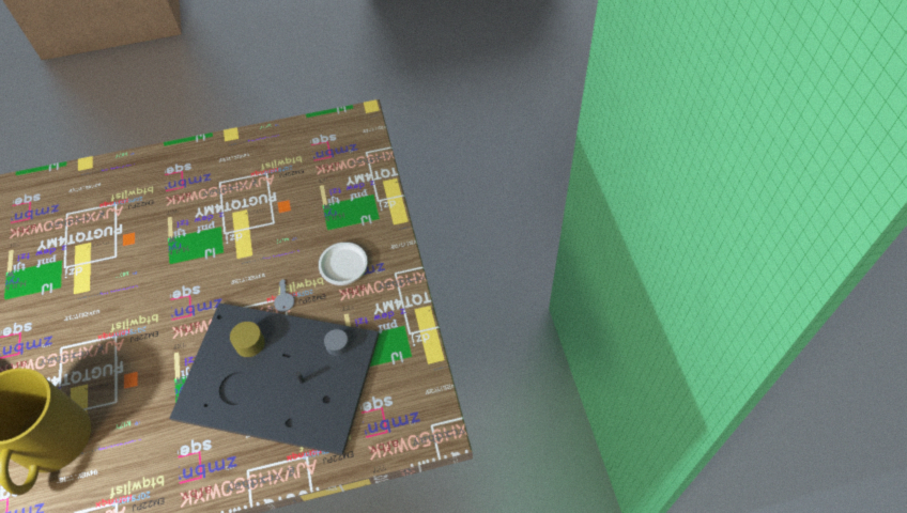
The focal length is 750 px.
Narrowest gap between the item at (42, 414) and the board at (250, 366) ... 3.6 inches
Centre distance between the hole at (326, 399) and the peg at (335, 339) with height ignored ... 2.7 inches
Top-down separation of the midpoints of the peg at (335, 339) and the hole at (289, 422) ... 4.2 inches
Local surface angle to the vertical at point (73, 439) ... 0 degrees
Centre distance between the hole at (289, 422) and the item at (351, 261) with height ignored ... 8.4 inches
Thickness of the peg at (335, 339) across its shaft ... 1.1 inches
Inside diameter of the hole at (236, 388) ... 1.6 inches
